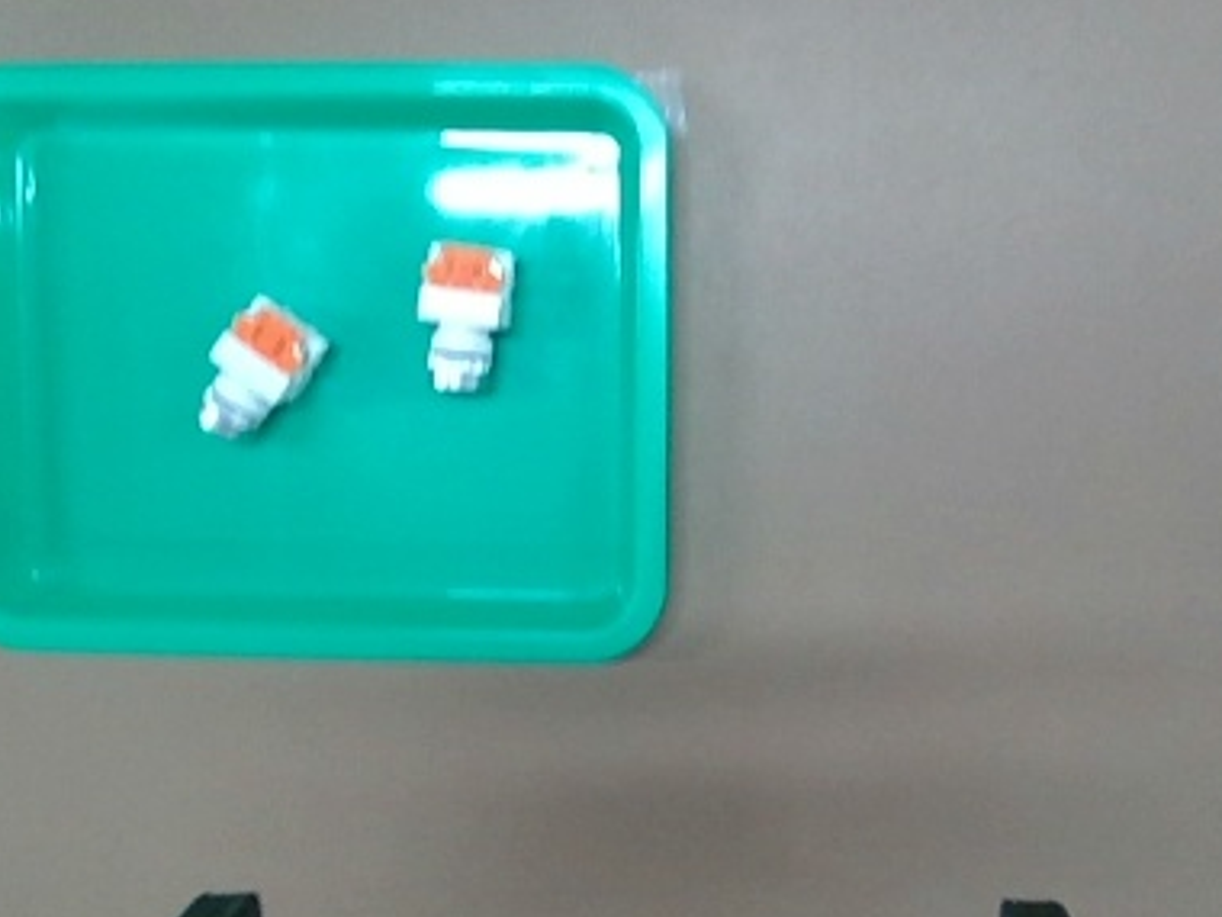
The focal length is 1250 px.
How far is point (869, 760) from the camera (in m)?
0.585
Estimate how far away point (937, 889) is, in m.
0.589
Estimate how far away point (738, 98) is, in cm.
56.3
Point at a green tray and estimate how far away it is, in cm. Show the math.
Position in the image: (114, 201)
Endpoints: (299, 65), (299, 654)
Size in the image = 654 − 65 = 589 px
True size ≈ 26.2 cm
Distance from the camera = focal length × true size / size in the image = 1250 × 26.2 / 589 = 55.6 cm
